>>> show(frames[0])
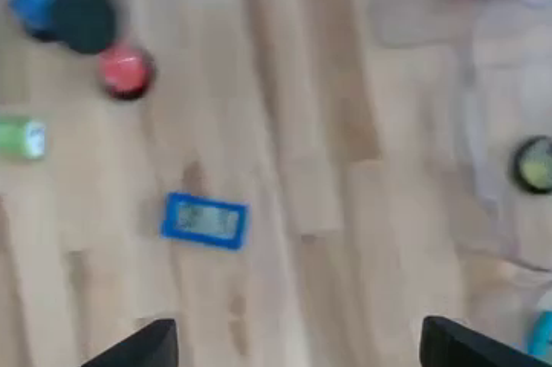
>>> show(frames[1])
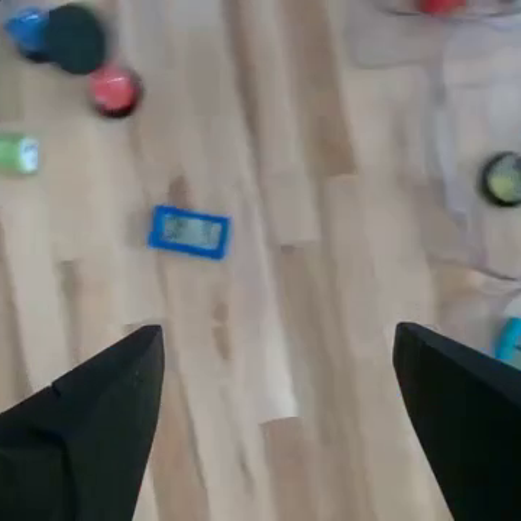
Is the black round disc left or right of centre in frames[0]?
Left
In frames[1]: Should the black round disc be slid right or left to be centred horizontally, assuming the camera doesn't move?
Right
